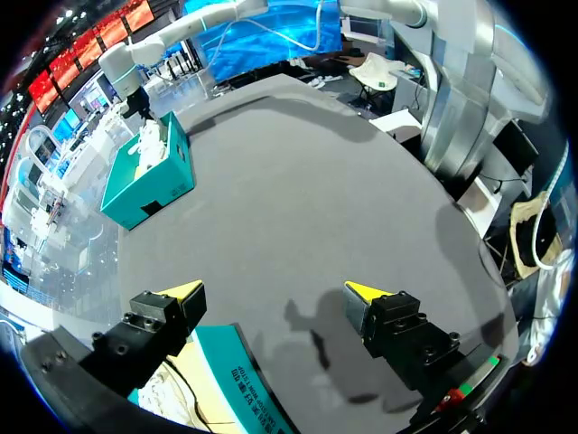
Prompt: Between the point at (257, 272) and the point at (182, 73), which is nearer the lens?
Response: the point at (257, 272)

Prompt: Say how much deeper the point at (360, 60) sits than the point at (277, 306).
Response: 2291 millimetres

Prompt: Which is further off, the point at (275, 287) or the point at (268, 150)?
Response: the point at (268, 150)

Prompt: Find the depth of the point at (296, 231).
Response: 404 millimetres

